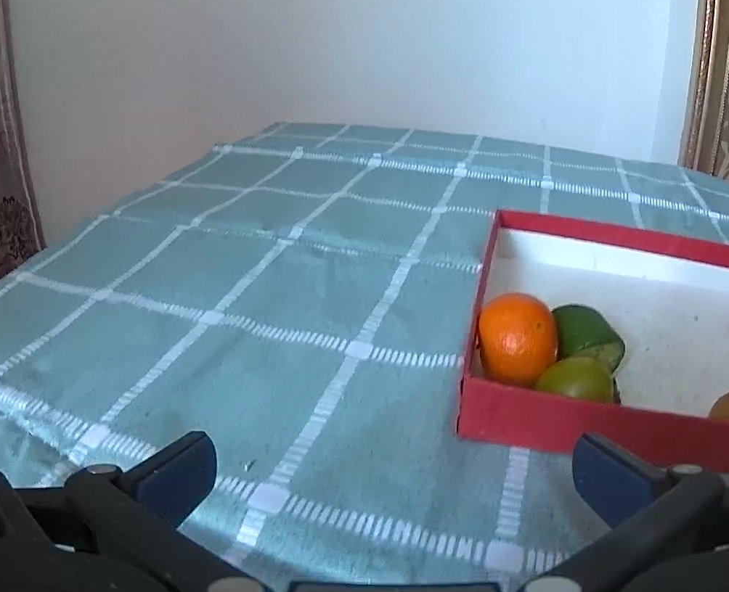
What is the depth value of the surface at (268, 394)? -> I'd say 25.0cm.
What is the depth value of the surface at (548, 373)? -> I'd say 21.3cm.
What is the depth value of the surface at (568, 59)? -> I'd say 80.5cm.
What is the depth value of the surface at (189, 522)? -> I'd say 18.3cm.
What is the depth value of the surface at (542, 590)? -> I'd say 5.9cm.
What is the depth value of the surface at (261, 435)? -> I'd say 22.6cm.
